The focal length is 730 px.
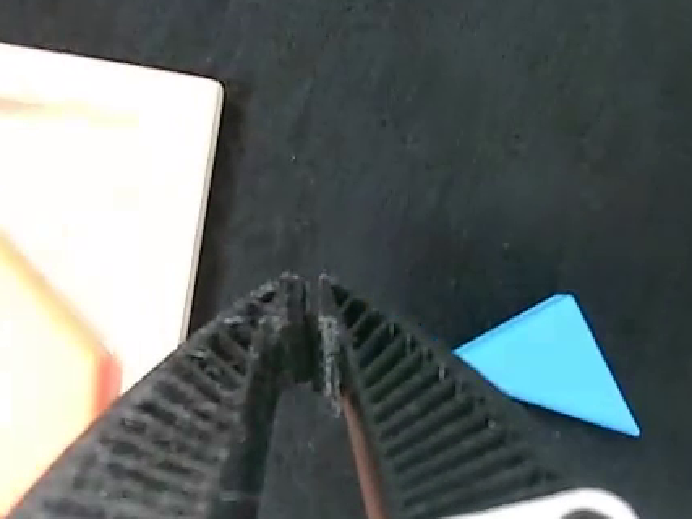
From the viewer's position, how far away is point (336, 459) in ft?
0.537

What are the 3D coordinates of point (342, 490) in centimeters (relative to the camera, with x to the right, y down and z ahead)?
(-0.1, 5.0, 16.4)

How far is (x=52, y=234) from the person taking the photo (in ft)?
0.519

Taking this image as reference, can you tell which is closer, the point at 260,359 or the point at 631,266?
the point at 260,359

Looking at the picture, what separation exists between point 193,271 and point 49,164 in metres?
0.038

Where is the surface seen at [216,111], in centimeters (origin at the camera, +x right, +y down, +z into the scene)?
(-2.8, -3.2, 15.8)

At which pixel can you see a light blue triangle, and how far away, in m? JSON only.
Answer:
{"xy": [551, 365], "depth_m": 0.159}

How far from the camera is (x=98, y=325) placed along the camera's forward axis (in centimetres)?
15.9

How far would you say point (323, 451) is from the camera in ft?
0.536

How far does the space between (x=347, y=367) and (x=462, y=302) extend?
5.8 cm

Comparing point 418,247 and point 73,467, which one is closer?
point 73,467

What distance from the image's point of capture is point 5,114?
0.157 meters

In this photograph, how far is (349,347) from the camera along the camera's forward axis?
0.114 metres

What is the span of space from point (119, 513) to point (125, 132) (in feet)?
0.312

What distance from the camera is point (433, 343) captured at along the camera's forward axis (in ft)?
0.365

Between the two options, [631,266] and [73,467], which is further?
[631,266]

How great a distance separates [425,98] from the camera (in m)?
0.163

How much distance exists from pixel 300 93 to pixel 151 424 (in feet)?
0.289
